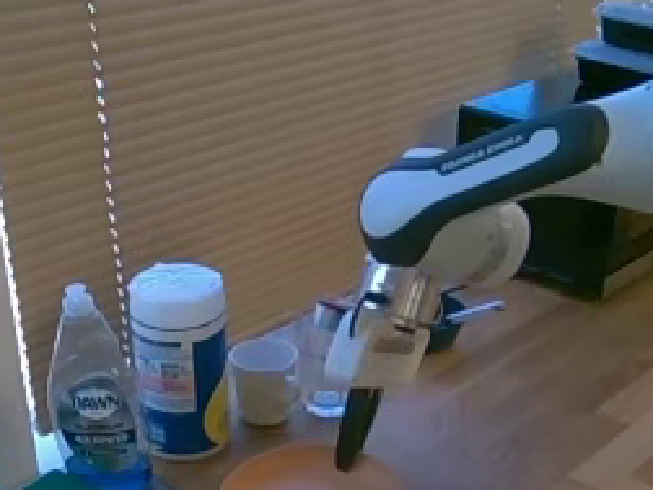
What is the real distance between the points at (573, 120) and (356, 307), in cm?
28.0
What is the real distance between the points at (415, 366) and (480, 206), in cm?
32.7
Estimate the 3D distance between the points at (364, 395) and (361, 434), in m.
0.046
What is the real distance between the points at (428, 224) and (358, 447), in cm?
29.6
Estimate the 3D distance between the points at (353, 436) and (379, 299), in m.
0.157
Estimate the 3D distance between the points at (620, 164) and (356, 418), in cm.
40.2
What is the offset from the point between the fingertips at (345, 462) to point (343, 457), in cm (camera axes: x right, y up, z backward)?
-0.3, 0.6, 0.8
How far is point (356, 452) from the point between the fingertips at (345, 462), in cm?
2.1
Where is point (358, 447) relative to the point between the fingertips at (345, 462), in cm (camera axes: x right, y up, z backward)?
1.3, 1.8, 1.1
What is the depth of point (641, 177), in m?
0.827
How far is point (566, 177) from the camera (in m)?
0.845
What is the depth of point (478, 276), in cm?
100.5
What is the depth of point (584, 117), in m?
0.831
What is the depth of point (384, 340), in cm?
108.3
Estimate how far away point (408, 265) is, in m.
0.969
